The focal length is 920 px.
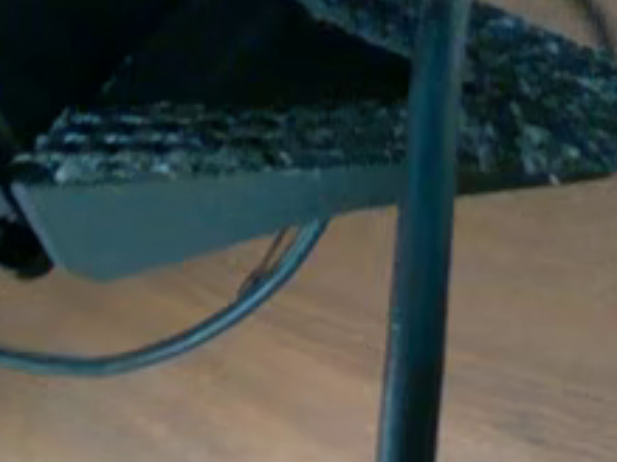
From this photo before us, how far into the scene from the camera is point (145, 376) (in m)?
0.708

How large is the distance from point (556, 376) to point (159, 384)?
0.331 meters

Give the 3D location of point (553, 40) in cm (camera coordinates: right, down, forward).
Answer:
(3.1, -2.4, 11.5)

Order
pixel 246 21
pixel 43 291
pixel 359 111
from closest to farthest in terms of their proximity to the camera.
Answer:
1. pixel 359 111
2. pixel 246 21
3. pixel 43 291

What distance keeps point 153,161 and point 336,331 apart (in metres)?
0.478

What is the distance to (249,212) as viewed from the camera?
0.117 metres

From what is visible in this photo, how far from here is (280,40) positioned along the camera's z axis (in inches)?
5.56

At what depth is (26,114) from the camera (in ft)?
0.416

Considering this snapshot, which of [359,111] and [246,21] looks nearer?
[359,111]

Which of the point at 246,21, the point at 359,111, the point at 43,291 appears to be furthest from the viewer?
the point at 43,291

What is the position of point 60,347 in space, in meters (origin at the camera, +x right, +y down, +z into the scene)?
(-0.211, 0.102, 0.806)

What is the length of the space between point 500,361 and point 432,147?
42.8cm

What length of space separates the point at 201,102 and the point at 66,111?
0.019 m

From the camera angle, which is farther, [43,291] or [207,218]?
[43,291]

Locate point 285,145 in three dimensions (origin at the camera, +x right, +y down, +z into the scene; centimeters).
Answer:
(-0.2, -1.0, 11.4)

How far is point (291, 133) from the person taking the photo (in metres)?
0.116

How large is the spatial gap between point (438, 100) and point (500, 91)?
0.028 meters

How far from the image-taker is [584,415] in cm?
44.6

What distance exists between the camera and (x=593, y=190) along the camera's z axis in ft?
1.632

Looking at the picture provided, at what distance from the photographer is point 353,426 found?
0.547 m

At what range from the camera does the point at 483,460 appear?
18.71 inches

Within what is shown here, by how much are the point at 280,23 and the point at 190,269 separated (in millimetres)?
589
